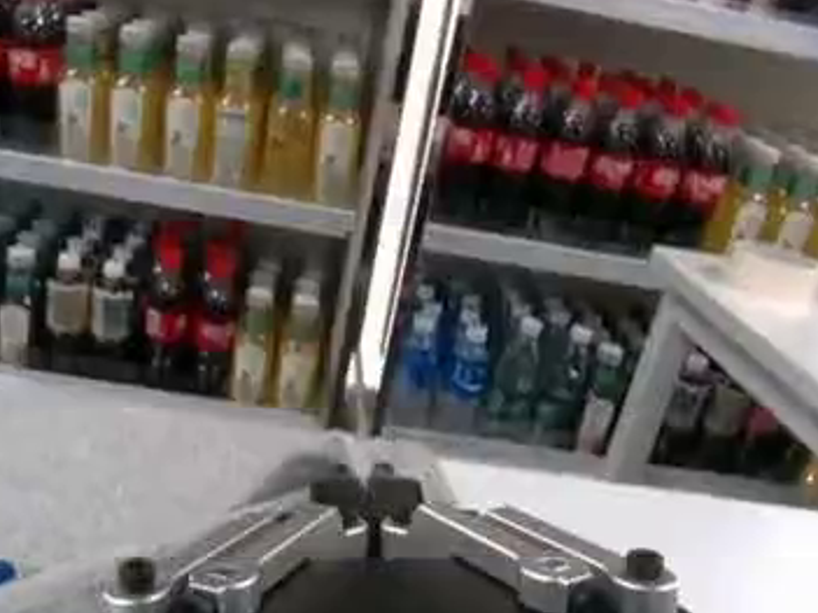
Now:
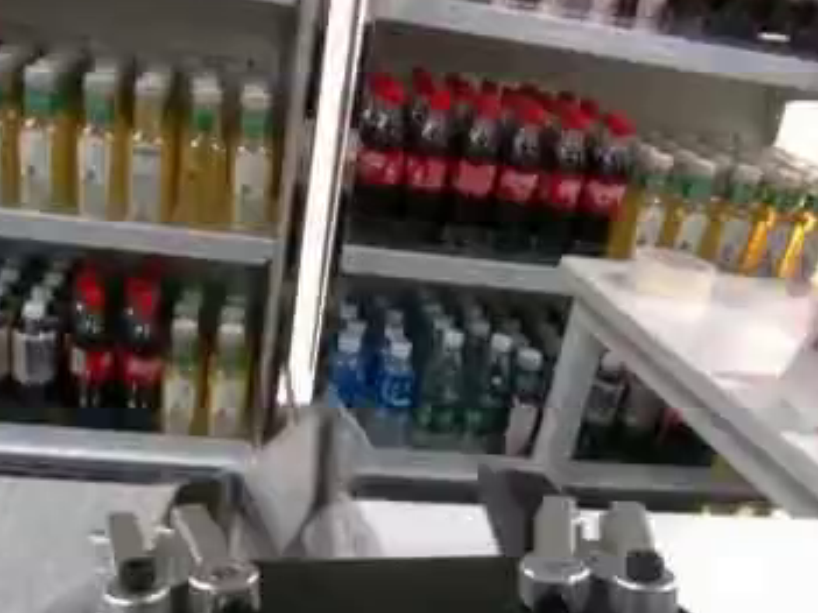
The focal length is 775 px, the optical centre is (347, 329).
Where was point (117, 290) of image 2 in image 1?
[196, 254]
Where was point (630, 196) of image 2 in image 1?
[730, 190]
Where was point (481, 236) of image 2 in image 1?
[568, 223]
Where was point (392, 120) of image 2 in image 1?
[483, 97]
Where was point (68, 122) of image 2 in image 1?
[159, 83]
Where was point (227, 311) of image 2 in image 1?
[302, 282]
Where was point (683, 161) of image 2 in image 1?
[792, 157]
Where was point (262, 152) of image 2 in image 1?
[349, 123]
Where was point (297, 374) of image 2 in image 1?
[368, 354]
